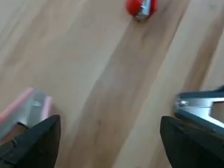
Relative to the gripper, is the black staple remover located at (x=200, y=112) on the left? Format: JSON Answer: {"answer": false}
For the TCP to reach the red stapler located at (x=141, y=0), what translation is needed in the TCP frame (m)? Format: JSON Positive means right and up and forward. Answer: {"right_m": 0.032, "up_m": 0.075, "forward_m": 0.097}
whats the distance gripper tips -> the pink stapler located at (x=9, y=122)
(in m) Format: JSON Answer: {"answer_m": 0.072}
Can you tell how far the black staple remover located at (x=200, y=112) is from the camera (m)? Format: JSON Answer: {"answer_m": 0.163}
